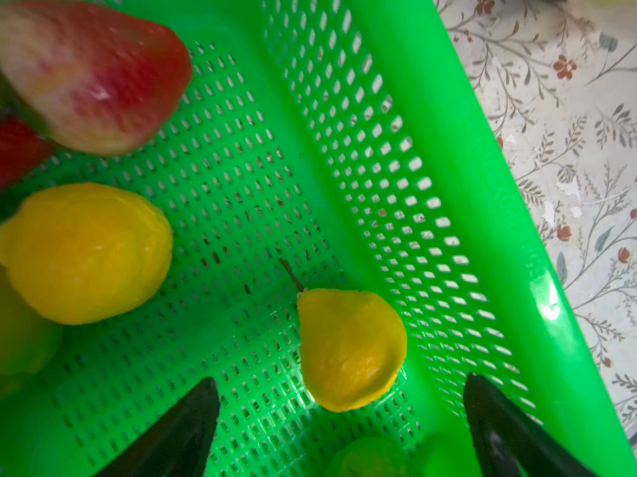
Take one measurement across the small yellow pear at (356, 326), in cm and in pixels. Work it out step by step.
True span ≈ 4.8 cm
Edges: (300, 337), (400, 318)
Span in the image = sqrt((400 - 300)^2 + (337 - 318)^2) = 102 px
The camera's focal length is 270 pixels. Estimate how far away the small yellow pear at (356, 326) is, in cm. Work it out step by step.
Distance = focal length * true span / span in the image = 270 * 4.8 / 102 = 12.7 cm
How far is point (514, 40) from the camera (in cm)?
19.5
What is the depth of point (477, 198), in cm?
8.3
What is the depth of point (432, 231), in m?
0.105
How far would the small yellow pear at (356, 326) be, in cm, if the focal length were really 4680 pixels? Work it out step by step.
Distance = focal length * true span / span in the image = 4680 * 4.8 / 102 = 220.2 cm
